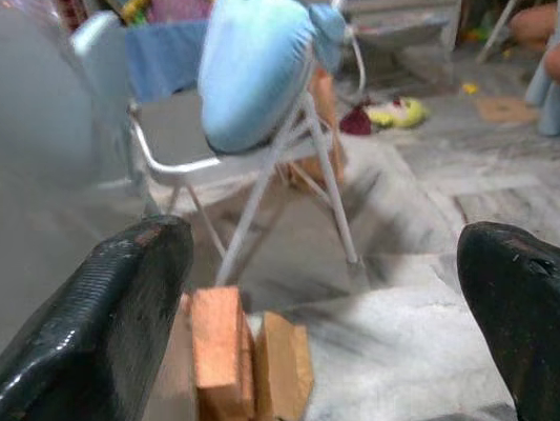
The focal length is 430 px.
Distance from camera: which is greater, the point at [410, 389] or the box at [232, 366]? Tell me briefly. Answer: The point at [410, 389] is further.
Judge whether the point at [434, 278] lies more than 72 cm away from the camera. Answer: Yes
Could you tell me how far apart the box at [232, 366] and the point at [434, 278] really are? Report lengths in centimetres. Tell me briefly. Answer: Estimated: 59 cm.
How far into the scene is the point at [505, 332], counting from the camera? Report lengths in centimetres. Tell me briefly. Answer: Maybe 8 cm.
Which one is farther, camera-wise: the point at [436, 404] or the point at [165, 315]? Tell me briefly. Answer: The point at [436, 404] is the farther one.
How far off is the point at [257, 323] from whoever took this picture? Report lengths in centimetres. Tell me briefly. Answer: About 100 cm.
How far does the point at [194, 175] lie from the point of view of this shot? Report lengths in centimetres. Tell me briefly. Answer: Maybe 81 cm.
